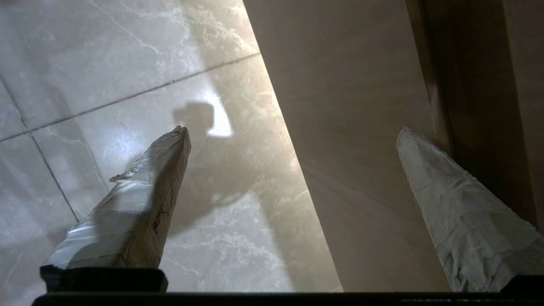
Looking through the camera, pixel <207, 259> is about 23.5 in away.
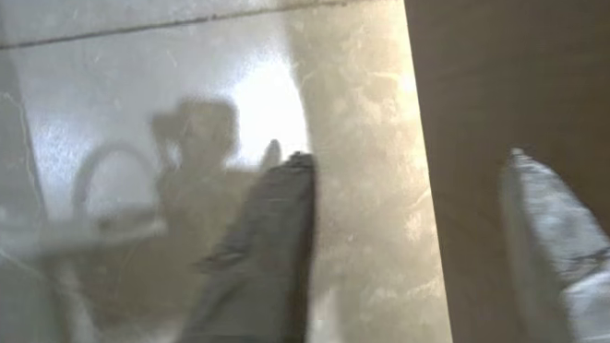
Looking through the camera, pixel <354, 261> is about 25.2 in away.
